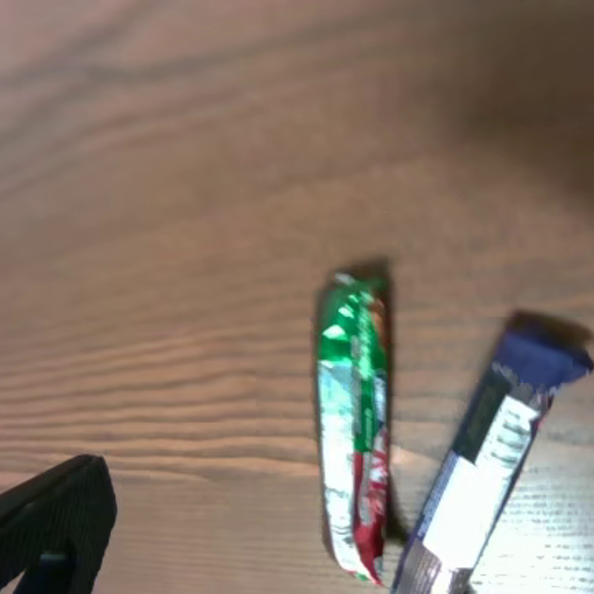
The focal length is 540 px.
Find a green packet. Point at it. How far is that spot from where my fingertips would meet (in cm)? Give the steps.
Where the fingertips would meet: at (360, 487), depth ~ 9.5 cm
Green packet: at (352, 329), depth ~ 23.3 cm
Ahead = object depth - fingertip depth = 23.3 - 9.5 = 13.8 cm
Right of the fingertips ~ -0.5 cm
Down from the fingertips ~ -2.0 cm
Total distance = sqrt(ahead**2 + right**2 + down**2) = sqrt(13.8**2 + (-0.5)**2 + (-2.0)**2) = 14.0 cm
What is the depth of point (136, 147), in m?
0.312
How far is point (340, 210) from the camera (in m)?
0.262
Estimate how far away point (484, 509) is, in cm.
21.1
